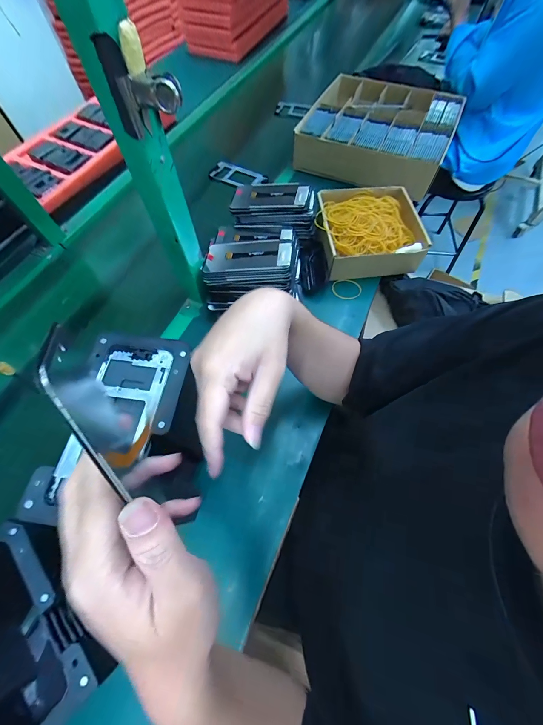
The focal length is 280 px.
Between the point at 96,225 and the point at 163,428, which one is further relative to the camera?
the point at 96,225

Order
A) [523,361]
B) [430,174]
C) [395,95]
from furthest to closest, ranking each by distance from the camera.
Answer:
[395,95], [430,174], [523,361]

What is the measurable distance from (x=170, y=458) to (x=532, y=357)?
0.298 meters

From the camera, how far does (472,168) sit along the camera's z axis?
106.9 centimetres

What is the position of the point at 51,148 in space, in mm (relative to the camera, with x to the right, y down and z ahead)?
(-557, -542, 705)

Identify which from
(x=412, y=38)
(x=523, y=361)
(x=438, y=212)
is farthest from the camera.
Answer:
(x=438, y=212)

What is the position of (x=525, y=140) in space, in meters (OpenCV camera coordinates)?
(0.968, -0.845, 1.060)

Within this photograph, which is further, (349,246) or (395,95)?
(395,95)

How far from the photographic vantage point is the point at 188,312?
1.836 feet

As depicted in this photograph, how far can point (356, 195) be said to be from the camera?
0.593 metres

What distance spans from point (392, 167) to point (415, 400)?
64.6 centimetres

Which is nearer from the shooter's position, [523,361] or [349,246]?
[523,361]

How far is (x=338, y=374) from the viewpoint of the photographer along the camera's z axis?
35.2 centimetres

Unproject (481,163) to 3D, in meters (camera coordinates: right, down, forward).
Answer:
(0.787, -0.747, 1.043)

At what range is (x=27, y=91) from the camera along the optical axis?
1.207 metres

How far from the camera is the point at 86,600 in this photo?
0.450 feet

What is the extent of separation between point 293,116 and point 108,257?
759mm

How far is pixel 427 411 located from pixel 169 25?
2714mm

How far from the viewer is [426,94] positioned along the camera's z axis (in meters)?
0.773

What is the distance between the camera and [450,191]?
127.2 centimetres

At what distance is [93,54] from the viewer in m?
0.246

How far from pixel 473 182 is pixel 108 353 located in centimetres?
151.9

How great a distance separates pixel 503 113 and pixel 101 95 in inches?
51.89
